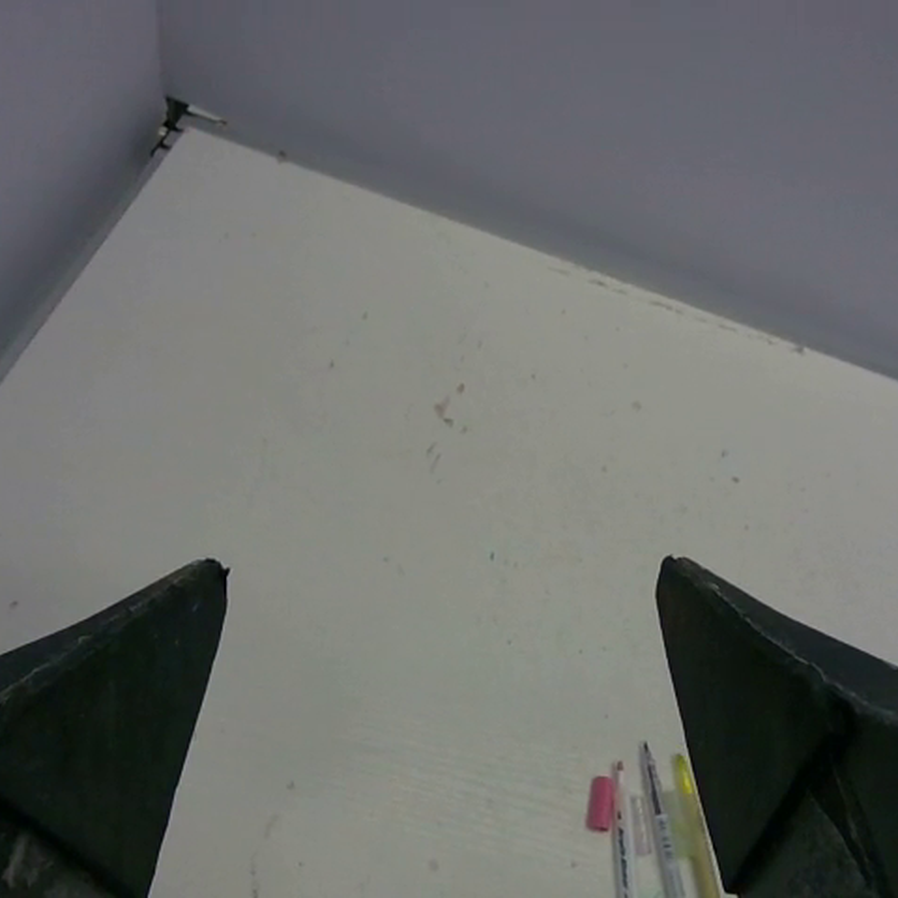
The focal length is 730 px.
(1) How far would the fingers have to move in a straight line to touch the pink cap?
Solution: 36.8 centimeters
